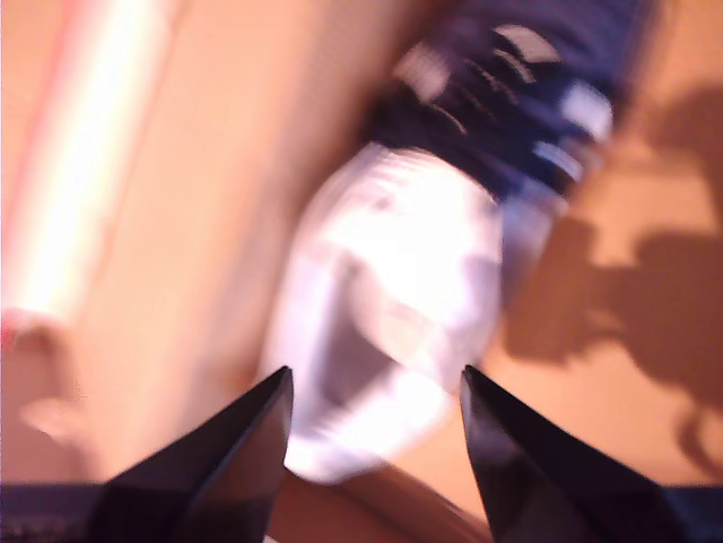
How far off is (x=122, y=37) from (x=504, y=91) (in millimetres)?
242

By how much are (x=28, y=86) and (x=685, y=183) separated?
43.4 cm

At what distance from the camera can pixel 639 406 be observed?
0.774 feet

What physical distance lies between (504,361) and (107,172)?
266 mm

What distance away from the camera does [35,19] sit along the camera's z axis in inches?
15.20

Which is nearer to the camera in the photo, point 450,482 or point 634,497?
point 634,497

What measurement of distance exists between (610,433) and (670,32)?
188 millimetres

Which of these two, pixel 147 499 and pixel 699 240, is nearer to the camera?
pixel 147 499

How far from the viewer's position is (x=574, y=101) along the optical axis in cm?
20.0

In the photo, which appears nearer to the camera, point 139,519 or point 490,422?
point 139,519

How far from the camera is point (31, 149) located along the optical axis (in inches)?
14.87

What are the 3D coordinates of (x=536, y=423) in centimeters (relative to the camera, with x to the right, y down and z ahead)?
(3.2, 2.9, 9.9)

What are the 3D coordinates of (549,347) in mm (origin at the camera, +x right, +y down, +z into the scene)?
(88, 37, 250)

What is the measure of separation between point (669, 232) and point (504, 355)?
9.4cm

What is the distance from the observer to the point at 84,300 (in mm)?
324

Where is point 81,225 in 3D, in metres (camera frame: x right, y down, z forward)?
(-0.186, -0.030, 0.336)

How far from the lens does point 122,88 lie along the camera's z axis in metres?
0.319

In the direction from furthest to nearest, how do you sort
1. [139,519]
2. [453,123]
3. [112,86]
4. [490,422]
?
1. [112,86]
2. [453,123]
3. [490,422]
4. [139,519]

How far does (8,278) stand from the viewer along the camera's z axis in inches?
14.84

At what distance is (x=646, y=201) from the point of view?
0.784 feet

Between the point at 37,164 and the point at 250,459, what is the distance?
0.370 m

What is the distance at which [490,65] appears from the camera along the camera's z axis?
212 mm

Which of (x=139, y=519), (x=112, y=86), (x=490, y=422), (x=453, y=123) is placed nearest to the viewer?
(x=139, y=519)
